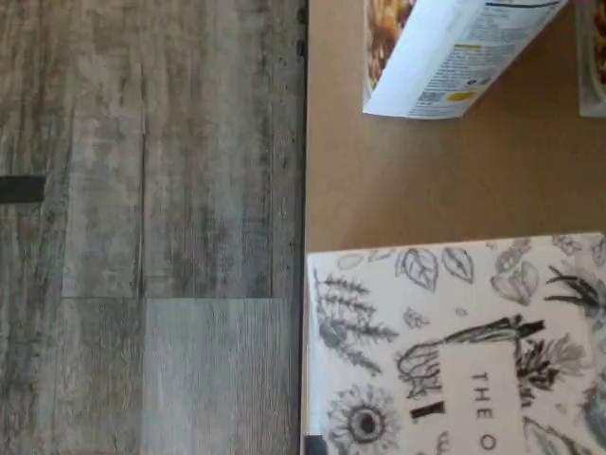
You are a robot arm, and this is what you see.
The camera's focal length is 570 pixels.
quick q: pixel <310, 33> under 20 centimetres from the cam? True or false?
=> false
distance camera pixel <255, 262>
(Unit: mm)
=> 383 millimetres
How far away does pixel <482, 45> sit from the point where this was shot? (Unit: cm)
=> 23.9 centimetres
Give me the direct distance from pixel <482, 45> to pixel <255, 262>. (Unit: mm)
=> 205 millimetres
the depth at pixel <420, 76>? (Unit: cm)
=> 27.1 centimetres
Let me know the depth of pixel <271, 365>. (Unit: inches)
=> 14.7 inches
